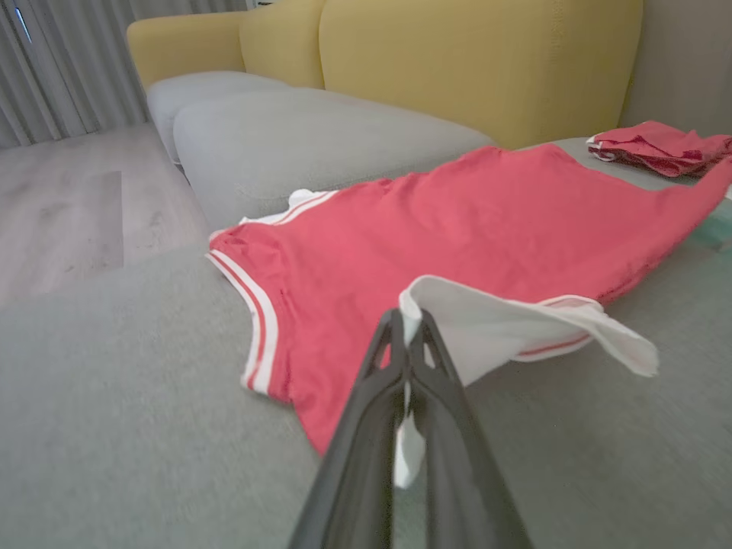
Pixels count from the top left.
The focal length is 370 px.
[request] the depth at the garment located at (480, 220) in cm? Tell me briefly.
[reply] Approximately 33.9 centimeters.
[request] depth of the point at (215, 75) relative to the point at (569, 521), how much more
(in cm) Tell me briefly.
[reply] 194.9 centimeters more distance.
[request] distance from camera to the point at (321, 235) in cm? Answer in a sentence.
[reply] It's roughly 34.8 centimeters from the lens.
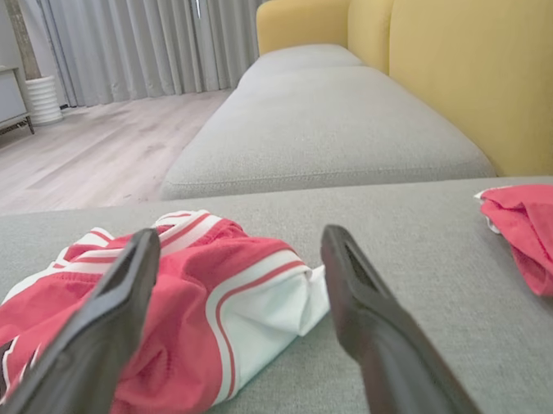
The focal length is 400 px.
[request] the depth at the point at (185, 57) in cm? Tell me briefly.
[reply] Approximately 350.7 centimeters.
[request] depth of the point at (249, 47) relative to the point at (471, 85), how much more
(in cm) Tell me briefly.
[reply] 268.5 centimeters more distance.
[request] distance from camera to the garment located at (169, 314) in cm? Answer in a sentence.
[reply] It's roughly 19.3 centimeters from the lens.
